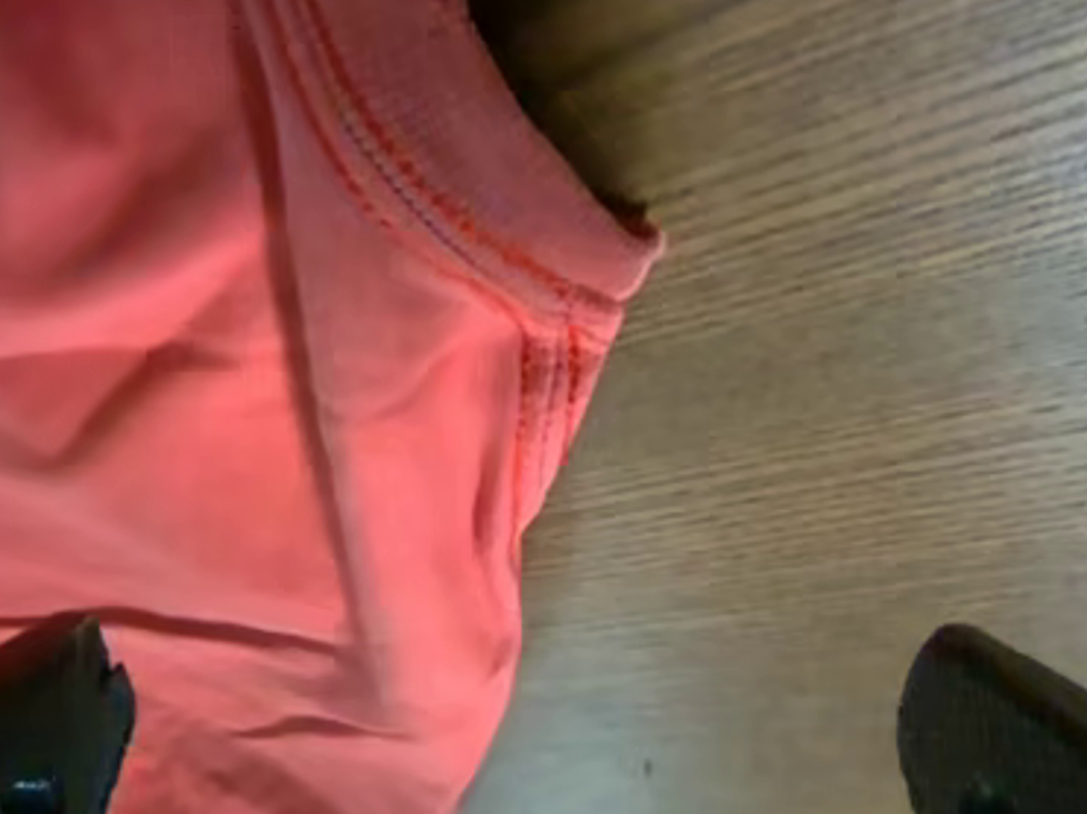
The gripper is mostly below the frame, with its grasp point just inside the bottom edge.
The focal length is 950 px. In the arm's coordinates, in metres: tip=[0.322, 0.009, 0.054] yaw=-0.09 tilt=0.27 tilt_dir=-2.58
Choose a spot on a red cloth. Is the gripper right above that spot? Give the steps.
Red cloth: at (115, 279)
Where the gripper would land: (609, 404)
Gap right in the picture ≈ -0.070 m
Gap up in the picture ≈ 0.024 m
Picture right, in the arm's axes = (cos(yaw), sin(yaw)) = (cos(-0.09), sin(-0.09)) = (0.996, -0.090)
Picture up, in the arm's axes = (-sin(yaw), cos(yaw)) = (0.090, 0.996)
Move = gap right × picture right + gap up × picture up = -0.070 × (0.996, -0.090) + 0.024 × (0.090, 0.996) = (-0.068, 0.030) m
New position = tip + move = (0.322, 0.009) + (-0.068, 0.030) = (0.254, 0.039) m
Distance to move = √((-0.068)² + 0.030²) = 0.074 m
Lined up (within 0.02 m)? 0.074 ≥ 0.02, so no
